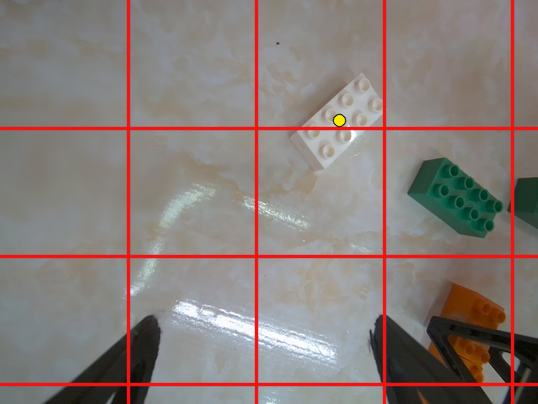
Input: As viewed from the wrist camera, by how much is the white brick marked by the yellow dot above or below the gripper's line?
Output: Up: 6.2cm.
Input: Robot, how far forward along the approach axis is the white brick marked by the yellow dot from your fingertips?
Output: About 10.1cm.
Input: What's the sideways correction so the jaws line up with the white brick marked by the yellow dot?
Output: Right: 4.9cm.
